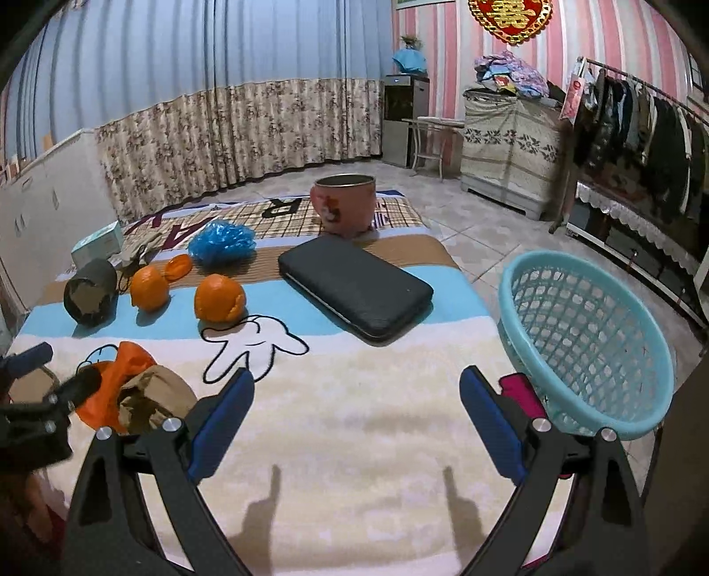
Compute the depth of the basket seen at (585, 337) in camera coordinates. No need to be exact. 29 centimeters
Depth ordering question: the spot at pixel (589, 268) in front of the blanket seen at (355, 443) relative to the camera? nope
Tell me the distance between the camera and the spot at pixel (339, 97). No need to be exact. 225 centimeters
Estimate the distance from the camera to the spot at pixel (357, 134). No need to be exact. 260 centimeters
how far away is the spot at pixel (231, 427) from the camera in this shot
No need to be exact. 8 centimeters
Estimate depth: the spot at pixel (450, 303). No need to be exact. 25 centimeters
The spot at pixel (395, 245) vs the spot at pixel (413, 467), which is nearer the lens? the spot at pixel (413, 467)
